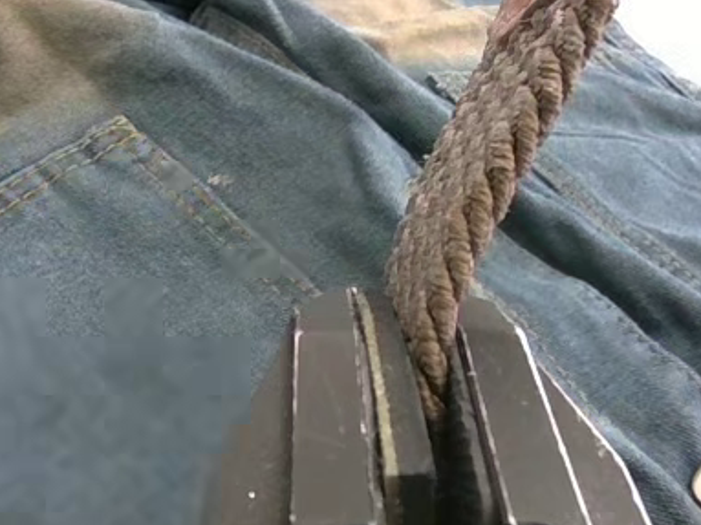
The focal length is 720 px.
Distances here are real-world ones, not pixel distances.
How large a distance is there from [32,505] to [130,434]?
0.03 meters

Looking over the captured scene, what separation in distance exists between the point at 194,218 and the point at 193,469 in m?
0.08

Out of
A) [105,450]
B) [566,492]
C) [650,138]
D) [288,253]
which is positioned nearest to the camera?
[566,492]

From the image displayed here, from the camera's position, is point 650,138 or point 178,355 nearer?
point 178,355

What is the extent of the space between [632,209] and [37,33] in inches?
8.93

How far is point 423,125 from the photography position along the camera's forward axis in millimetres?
264

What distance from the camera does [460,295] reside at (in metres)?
0.07

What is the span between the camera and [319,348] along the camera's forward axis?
70 millimetres

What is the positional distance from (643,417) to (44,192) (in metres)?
0.18

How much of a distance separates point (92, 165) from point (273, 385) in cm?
17.1

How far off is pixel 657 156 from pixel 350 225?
0.18m

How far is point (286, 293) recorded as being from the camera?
202 millimetres

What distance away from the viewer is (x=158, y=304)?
0.624 feet

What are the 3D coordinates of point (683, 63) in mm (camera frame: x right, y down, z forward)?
(200, -120, 438)

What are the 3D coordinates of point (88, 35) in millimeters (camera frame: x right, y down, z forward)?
(-89, -77, 245)

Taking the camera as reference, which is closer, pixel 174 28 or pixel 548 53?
pixel 548 53

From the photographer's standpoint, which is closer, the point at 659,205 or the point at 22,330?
the point at 22,330

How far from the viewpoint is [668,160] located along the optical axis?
12.79 inches

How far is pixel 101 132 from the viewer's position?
229mm

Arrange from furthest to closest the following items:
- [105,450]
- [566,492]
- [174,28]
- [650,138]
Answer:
1. [650,138]
2. [174,28]
3. [105,450]
4. [566,492]

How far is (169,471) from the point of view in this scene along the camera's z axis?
0.511 feet

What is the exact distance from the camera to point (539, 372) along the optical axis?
0.226 feet

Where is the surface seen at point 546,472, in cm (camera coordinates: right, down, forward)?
(1.6, 1.8, 5.9)
